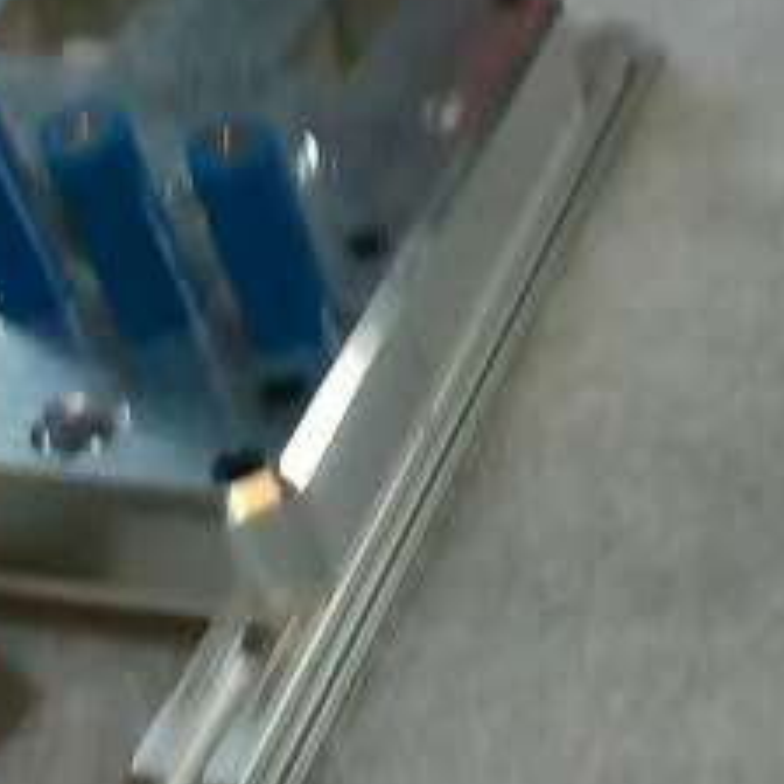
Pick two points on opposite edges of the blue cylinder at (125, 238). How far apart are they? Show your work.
Physical span ~ 4.9 cm
Endpoints: (70, 106), (166, 335)
Span in pixels = sqrt((166 - 70)**2 + (335 - 106)**2) = 248 px
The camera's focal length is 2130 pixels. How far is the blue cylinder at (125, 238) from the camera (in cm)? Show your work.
Distance = focal length * physical span / span in pixels = 2130 * 4.9 / 248 = 42.1 cm
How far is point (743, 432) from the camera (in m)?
0.471
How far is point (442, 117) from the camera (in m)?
0.478
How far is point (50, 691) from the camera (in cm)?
44.6
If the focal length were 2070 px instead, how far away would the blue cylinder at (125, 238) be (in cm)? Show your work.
Distance = focal length * physical span / span in pixels = 2070 * 4.9 / 248 = 40.9 cm
